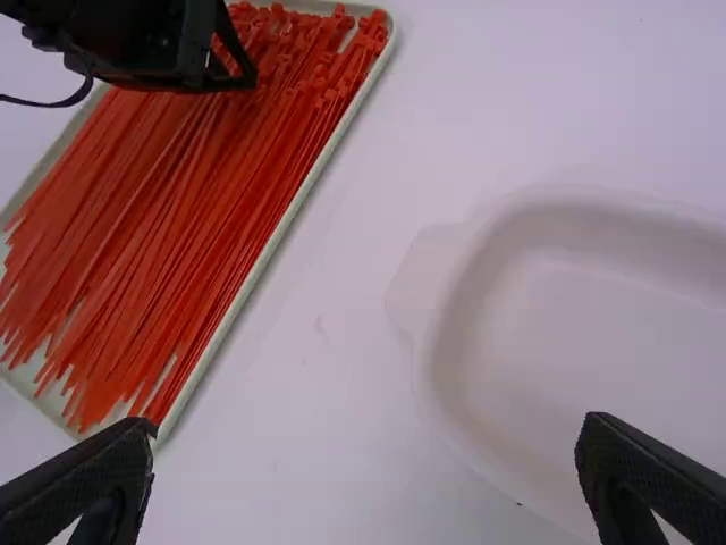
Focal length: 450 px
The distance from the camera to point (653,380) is 210 millimeters.
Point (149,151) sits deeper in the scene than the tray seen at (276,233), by 70 millimeters.
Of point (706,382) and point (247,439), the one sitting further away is point (247,439).
